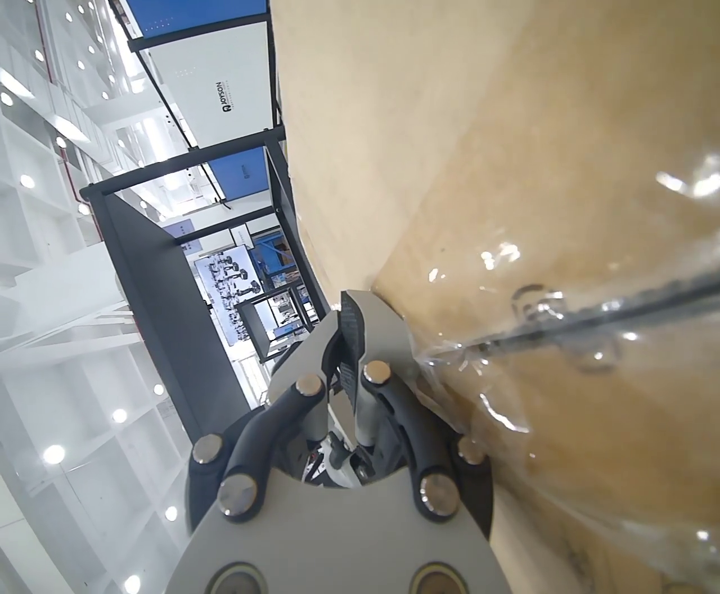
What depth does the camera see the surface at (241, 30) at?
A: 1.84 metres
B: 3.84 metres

A: 1.84 metres

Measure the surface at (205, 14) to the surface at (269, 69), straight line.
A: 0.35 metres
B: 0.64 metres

B: 0.64 metres

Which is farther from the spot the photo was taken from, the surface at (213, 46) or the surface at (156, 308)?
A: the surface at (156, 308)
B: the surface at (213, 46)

B: the surface at (213, 46)

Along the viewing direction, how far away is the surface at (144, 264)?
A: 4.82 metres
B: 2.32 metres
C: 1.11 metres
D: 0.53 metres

D: 0.53 metres

